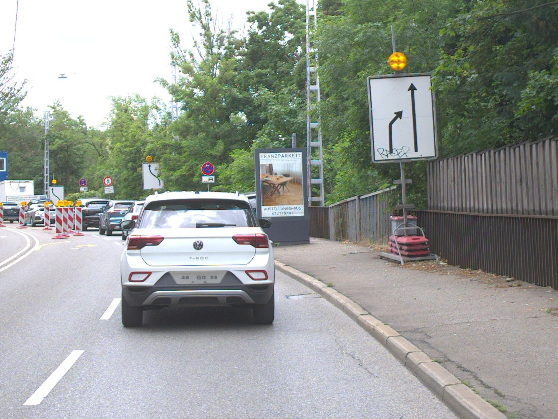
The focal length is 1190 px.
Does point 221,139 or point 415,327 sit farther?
point 221,139

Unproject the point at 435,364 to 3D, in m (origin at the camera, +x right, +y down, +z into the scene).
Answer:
(1.29, 1.26, 9.84)

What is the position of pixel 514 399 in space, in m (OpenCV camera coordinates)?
(1.57, 1.26, 7.99)

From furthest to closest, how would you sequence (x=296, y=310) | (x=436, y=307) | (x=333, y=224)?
1. (x=333, y=224)
2. (x=296, y=310)
3. (x=436, y=307)

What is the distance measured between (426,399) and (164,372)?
8.30 feet

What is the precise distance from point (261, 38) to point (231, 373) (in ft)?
191

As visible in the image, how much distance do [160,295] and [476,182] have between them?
8.72 metres

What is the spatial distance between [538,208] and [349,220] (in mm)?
16492

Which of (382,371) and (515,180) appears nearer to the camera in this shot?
(382,371)

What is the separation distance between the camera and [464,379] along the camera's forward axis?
8947 mm

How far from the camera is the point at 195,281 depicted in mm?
12743

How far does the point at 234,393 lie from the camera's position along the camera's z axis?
9.11m

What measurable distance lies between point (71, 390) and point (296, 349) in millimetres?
3249

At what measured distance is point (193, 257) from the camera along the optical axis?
12.8m

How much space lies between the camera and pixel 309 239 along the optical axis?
1266 inches

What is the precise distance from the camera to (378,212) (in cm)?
2942

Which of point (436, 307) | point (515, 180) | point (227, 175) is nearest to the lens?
point (436, 307)

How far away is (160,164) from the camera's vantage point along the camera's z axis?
234ft

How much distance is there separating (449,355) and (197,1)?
198 ft

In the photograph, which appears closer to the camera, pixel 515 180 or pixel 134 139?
pixel 515 180

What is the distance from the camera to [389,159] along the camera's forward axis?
22.4 meters

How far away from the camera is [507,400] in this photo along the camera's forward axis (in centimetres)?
793

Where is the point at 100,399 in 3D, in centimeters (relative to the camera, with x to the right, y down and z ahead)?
(-132, 140, 887)
